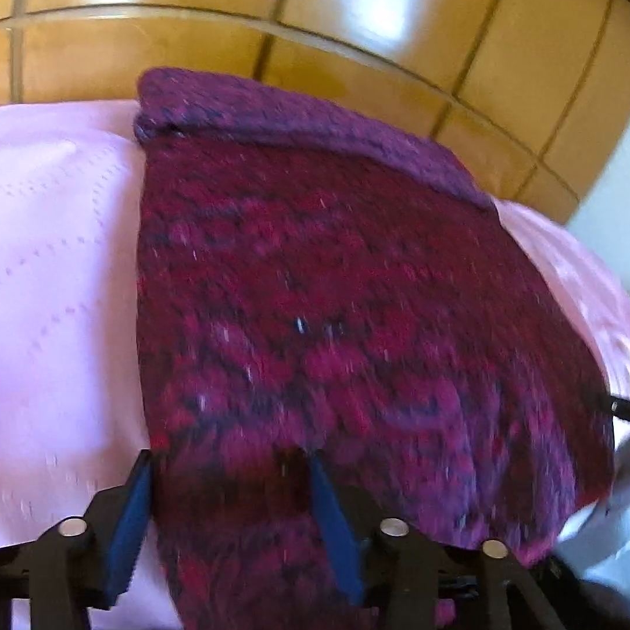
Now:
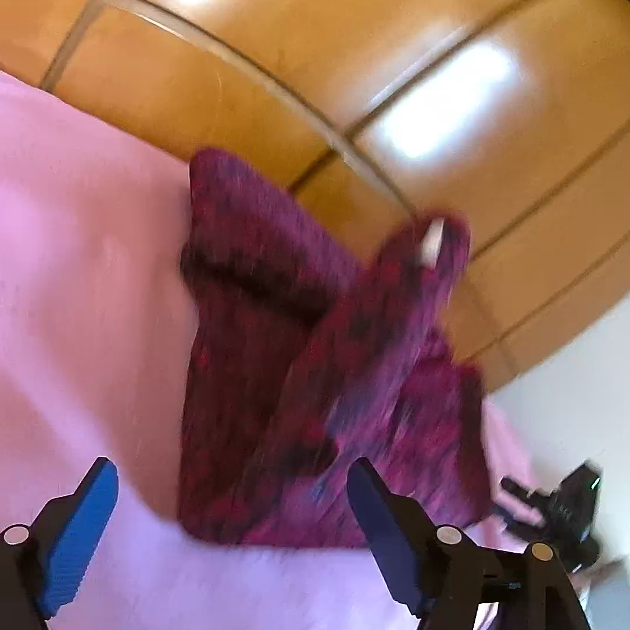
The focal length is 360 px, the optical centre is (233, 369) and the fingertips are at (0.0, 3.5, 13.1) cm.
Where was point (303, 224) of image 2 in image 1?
[243, 84]
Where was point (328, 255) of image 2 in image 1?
[273, 97]
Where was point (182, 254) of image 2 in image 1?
[133, 128]
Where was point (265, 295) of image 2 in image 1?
[225, 132]
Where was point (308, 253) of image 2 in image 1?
[251, 99]
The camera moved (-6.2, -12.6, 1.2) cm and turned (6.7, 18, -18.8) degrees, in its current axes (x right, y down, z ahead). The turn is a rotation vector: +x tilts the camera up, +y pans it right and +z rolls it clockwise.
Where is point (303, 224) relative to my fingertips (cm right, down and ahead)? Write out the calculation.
In image 1: (243, 84)
Lens distortion: too large to triangulate
Depth by eye ≈ 31.4 cm
Right of the camera ≈ 6.6 cm
Down from the camera ≈ -13.7 cm
Offset = (right, down, depth) − fingertips = (6.6, -13.7, 31.4) − (0.0, 3.5, 13.1) = (6.6, -17.2, 18.3) cm
Would the fingertips close on that exact spot? no
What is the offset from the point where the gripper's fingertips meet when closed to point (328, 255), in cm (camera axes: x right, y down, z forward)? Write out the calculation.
In image 1: (273, 97)
Lens distortion: too large to triangulate
Depth by eye ≈ 31.4 cm
Right of the camera ≈ 8.8 cm
Down from the camera ≈ -10.6 cm
Offset = (right, down, depth) − fingertips = (8.8, -10.6, 31.4) − (0.0, 3.5, 13.1) = (8.8, -14.1, 18.3) cm
Would the fingertips close on that exact spot? no
